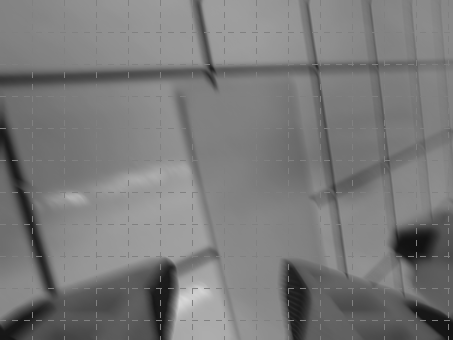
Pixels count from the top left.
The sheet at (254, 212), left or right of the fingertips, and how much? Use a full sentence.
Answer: Laterally, the sheet at (254, 212) lies away from the gripper tips by 0.7 in right.
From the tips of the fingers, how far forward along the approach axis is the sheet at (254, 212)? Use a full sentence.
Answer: The forward distance from the fingertips along the gripper's axis to the sheet at (254, 212) is 3.1 in.
